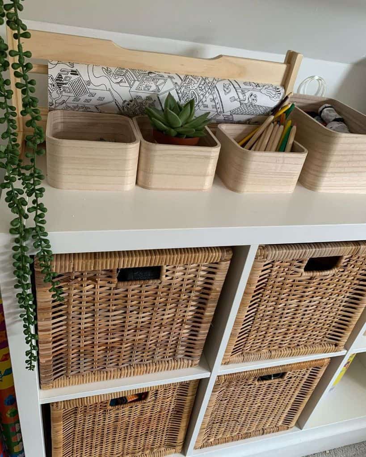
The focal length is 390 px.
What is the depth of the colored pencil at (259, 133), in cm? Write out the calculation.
Edge pixels: (272, 115), (245, 149)
Actual span across the view ≈ 9.8 cm
Span in pixels = √((272 − 245)² + (149 − 115)²) = 43 px
Distance = focal length × actual span ÷ span in pixels = 390 × 9.8 ÷ 43 = 88.9 cm
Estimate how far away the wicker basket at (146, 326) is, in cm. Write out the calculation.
Edge pixels: (35, 290), (221, 290)
Actual span across the view ≈ 37.0 cm
Span in pixels = 221 − 35 = 186 px
Distance = focal length × actual span ÷ span in pixels = 390 × 37.0 ÷ 186 = 77.6 cm
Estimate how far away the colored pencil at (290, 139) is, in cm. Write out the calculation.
Edge pixels: (294, 125), (287, 152)
Actual span across the view ≈ 6.3 cm
Span in pixels = √((294 − 287)² + (152 − 125)²) = 28 px
Distance = focal length × actual span ÷ span in pixels = 390 × 6.3 ÷ 28 = 87.8 cm
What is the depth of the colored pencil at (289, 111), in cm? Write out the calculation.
Edge pixels: (293, 103), (285, 116)
Actual span across the view ≈ 3.6 cm
Span in pixels = √((293 − 285)² + (116 − 103)²) = 15 px
Distance = focal length × actual span ÷ span in pixels = 390 × 3.6 ÷ 15 = 93.6 cm
